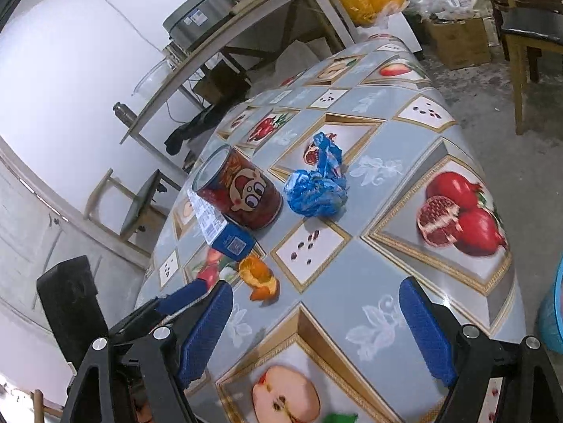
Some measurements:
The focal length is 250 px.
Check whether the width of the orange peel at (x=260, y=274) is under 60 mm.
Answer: yes
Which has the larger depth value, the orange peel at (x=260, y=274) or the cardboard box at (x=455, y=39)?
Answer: the cardboard box
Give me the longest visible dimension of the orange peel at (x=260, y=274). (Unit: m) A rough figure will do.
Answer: about 0.05 m
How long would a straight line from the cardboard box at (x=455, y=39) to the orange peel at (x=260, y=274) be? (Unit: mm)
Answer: about 1370 mm
